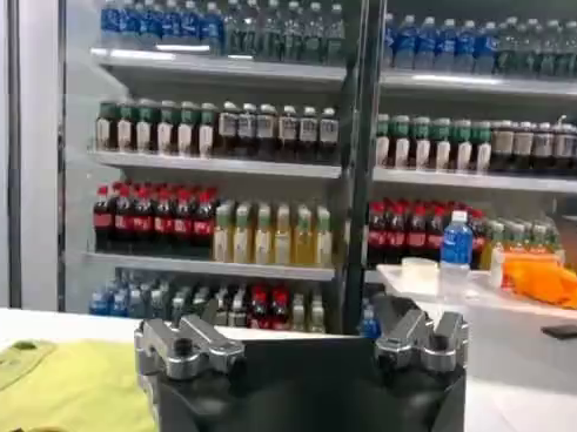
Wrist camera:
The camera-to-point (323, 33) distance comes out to 138 cm.
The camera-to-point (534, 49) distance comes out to 138 cm.
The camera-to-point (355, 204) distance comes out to 124 cm.
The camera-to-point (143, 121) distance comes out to 138 cm.
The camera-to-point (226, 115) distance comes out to 137 cm.
